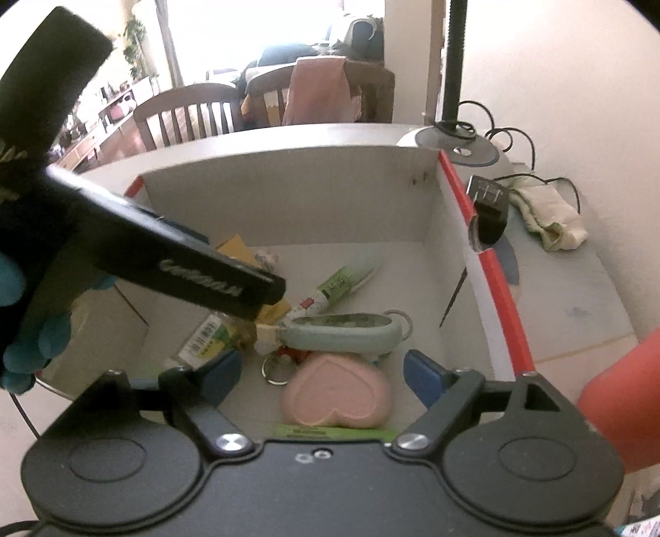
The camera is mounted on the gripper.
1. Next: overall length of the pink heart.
It's 6.7 cm long.
